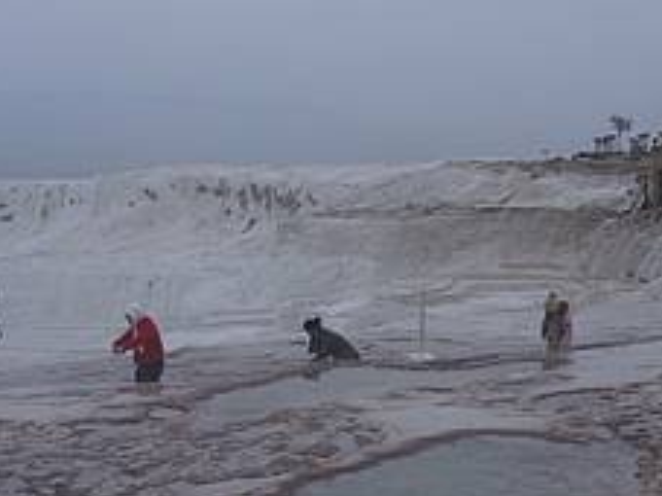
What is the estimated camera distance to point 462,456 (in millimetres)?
9447

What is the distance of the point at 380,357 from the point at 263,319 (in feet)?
39.9

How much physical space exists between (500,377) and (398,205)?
30616 mm

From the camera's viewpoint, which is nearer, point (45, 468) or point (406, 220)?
point (45, 468)

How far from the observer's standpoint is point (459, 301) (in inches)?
1112

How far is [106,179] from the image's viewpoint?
5709cm

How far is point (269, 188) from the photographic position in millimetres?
50228

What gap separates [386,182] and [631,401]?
3729cm

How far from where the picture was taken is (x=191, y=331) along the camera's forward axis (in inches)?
1091

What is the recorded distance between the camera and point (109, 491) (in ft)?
29.3

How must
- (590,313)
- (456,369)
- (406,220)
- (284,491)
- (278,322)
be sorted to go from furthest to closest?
(406,220)
(278,322)
(590,313)
(456,369)
(284,491)

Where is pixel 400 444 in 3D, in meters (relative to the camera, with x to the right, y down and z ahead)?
(0.54, 1.53, 9.97)

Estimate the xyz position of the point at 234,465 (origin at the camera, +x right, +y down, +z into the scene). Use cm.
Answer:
(-72, 163, 963)

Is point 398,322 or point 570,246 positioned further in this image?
point 570,246

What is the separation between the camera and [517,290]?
30666mm

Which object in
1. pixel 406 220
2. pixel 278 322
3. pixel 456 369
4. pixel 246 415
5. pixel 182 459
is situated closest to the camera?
pixel 182 459

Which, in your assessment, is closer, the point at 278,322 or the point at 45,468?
the point at 45,468

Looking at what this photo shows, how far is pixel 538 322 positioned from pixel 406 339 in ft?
13.4

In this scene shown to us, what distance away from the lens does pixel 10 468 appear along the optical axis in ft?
32.5

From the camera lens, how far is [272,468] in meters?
9.37

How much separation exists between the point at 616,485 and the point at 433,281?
2572cm

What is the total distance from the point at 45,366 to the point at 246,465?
36.0 feet

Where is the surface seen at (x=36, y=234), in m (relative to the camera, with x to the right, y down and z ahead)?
(-12.23, -0.53, 53.72)
